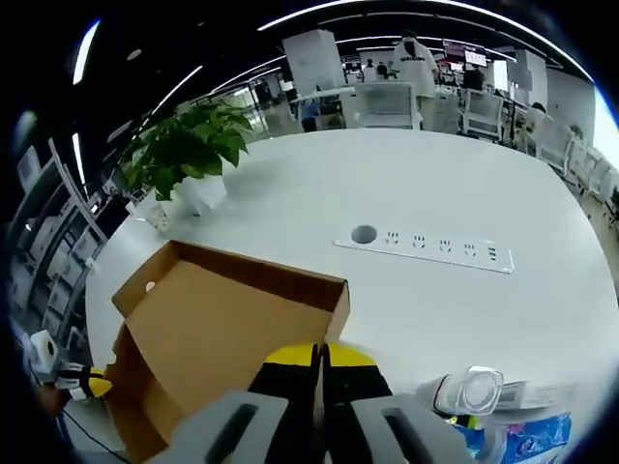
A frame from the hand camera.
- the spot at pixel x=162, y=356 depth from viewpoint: 145 mm
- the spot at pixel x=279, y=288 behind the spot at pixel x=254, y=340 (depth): 24 mm
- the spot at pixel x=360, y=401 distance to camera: 56 mm
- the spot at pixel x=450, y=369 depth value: 158 mm
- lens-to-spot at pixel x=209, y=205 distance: 505 mm
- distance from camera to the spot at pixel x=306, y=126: 3372 mm
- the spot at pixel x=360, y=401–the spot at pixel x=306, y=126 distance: 4095 mm
